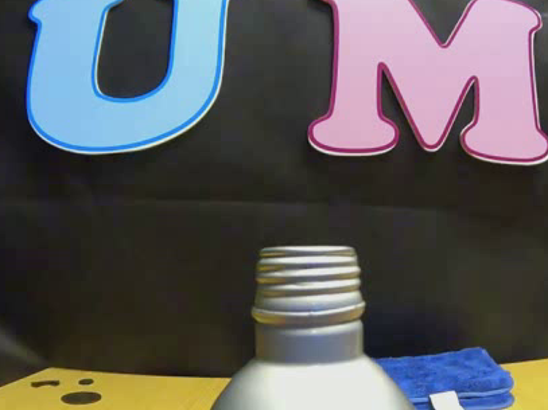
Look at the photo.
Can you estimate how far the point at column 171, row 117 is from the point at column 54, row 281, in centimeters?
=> 29.5 cm
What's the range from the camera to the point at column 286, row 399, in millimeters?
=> 85 mm
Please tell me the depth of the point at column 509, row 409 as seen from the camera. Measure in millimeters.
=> 357 mm
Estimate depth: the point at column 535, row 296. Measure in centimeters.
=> 51.1 cm
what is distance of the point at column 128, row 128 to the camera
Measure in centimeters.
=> 50.9 cm
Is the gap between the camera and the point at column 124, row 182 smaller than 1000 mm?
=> yes
